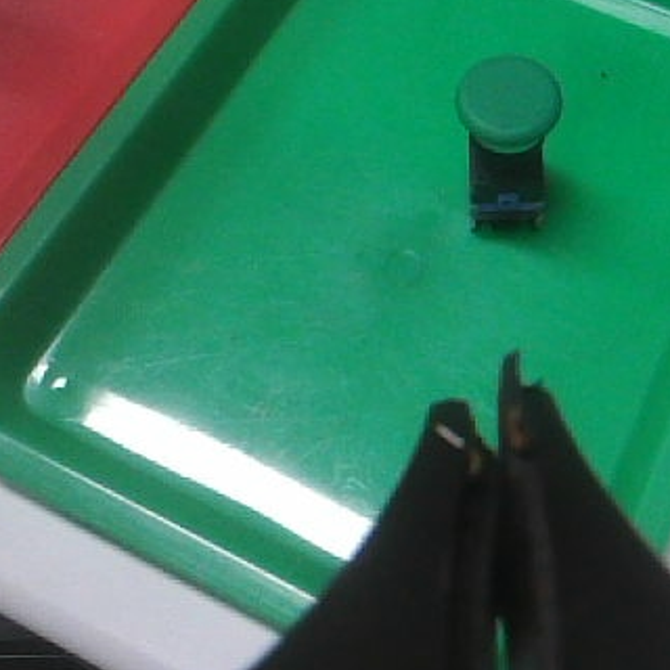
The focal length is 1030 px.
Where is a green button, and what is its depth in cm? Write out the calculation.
Position in the image: (507, 99)
Edge pixels: (473, 66), (543, 136)
Span in pixels = √((543 - 473)² + (136 - 66)²) = 99 px
Actual span ≈ 3.7 cm
Depth = focal length · actual span / span in pixels = 1030 · 3.7 / 99 = 38.5 cm
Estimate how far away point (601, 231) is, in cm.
42.4
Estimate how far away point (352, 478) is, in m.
0.374
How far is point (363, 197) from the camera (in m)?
0.430
